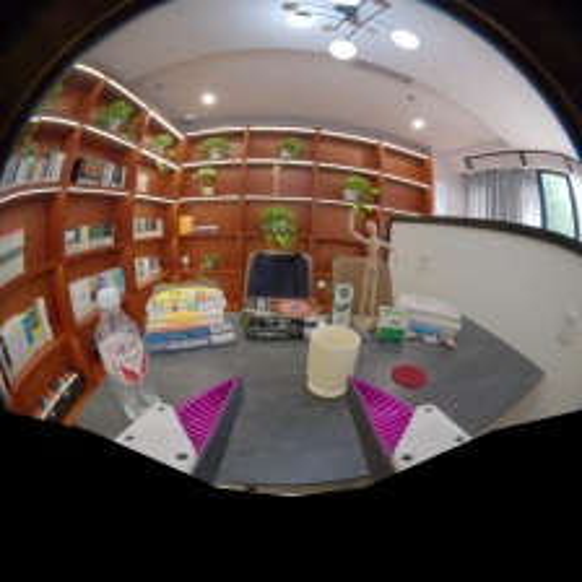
can see the grey table ... True.
depth at the spot at <292, 388> ... 408 millimeters.
the red-and-white label depth estimate ... 208 millimeters.
pixel of the small red lid ... <409, 375>
measured depth of the cream paper cup ... 353 millimeters.
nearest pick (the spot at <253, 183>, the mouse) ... Not in this picture.
the spot at <214, 159> depth value ... 2159 millimeters.
